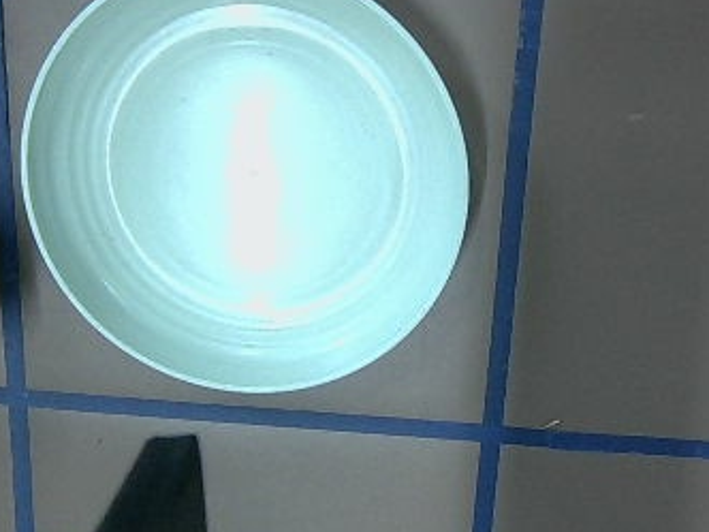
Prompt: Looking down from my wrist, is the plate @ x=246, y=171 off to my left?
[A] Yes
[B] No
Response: A

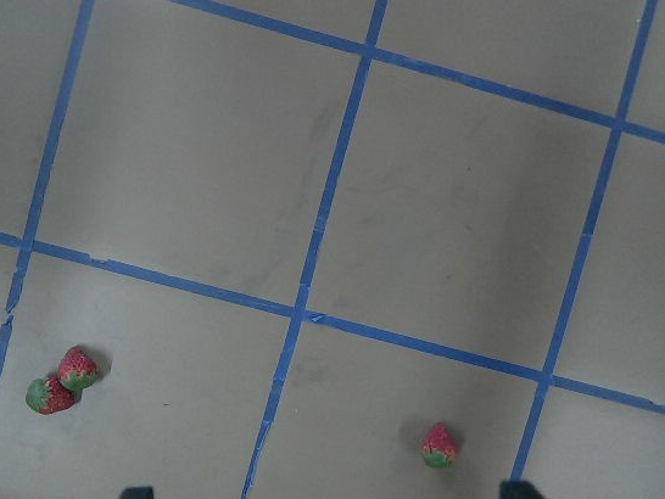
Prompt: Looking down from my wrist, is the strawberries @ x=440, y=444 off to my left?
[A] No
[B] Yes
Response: A

